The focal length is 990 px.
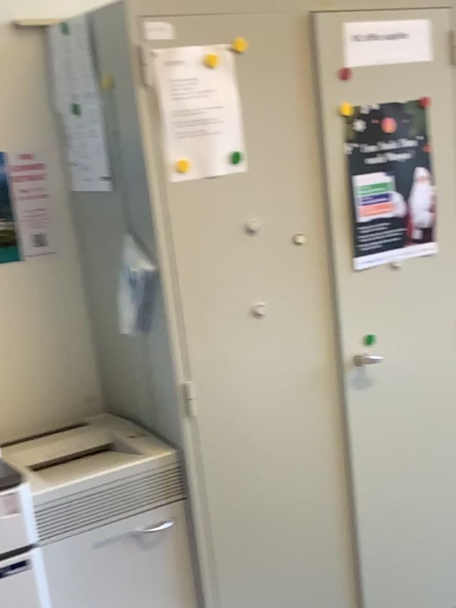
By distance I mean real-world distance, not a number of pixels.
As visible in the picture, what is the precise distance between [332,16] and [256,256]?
64 cm

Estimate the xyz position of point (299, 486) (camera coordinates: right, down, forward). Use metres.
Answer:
(0.20, 0.51, 2.73)

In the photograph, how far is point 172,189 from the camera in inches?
96.7

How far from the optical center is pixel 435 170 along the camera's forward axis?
9.32ft

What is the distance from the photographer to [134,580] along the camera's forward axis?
252 cm

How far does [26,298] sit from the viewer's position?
2.82m

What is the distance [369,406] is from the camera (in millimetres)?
2805

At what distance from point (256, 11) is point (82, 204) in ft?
2.37

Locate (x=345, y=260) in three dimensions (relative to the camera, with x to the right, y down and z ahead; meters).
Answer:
(0.32, -0.12, 2.71)

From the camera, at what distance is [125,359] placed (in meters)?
2.77

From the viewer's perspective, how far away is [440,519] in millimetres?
2990

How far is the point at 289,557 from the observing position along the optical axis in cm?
274

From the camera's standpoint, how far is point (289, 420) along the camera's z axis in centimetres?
269

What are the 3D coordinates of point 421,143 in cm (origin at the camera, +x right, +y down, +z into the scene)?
(54, -45, 280)
